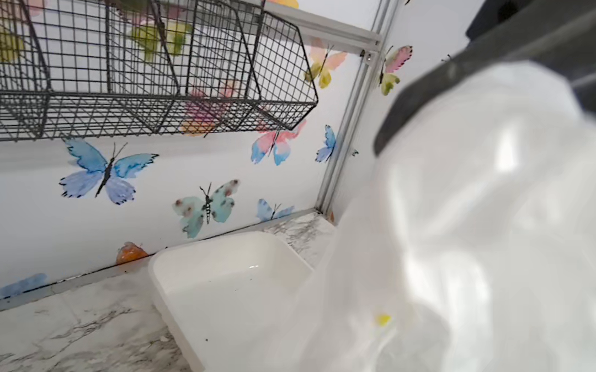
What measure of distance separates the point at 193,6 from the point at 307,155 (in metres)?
0.437

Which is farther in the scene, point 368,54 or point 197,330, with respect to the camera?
point 368,54

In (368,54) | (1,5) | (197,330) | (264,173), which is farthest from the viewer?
(368,54)

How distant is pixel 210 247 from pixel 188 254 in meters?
0.039

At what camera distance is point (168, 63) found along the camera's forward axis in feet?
1.733

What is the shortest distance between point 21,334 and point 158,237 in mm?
253

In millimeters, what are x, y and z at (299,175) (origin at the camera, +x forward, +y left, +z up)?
(911, -6, 18)

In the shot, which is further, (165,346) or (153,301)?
(153,301)

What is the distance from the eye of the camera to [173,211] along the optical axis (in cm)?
67.1

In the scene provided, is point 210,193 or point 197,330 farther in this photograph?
point 210,193

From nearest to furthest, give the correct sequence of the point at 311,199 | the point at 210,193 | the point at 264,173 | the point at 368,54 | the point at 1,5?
the point at 1,5
the point at 210,193
the point at 264,173
the point at 368,54
the point at 311,199

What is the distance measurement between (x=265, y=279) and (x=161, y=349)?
228mm

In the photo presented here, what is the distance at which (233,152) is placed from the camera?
28.33 inches

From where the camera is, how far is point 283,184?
2.870ft

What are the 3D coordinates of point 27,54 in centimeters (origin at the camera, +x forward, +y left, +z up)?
(42.0, 28.7, 12.7)

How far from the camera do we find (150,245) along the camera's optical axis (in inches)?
26.03

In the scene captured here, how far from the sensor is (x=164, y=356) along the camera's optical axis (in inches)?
18.80

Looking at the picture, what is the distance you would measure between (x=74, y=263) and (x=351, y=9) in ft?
2.154

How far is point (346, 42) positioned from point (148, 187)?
0.470 metres

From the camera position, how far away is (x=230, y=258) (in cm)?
64.5

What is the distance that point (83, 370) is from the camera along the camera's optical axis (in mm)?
431

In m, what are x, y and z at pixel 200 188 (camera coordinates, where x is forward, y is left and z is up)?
(0.695, 0.181, -0.009)

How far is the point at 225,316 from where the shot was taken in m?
0.567
